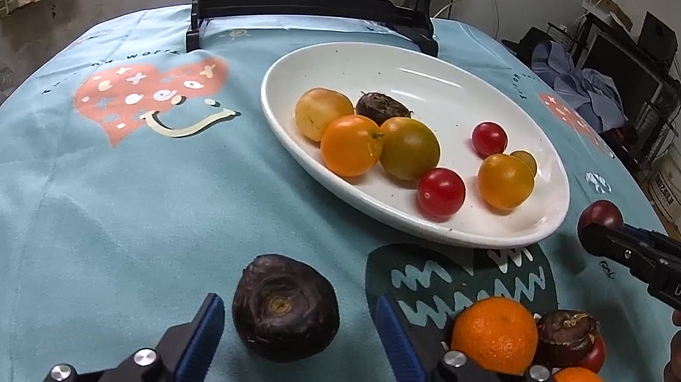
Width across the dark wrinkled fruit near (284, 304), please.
Somewhere near 4.5 centimetres.

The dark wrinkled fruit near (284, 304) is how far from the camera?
Roughly 12.0 centimetres.

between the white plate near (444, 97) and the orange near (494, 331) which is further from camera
It's the white plate.

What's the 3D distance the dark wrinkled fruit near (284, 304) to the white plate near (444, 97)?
~27.1 centimetres

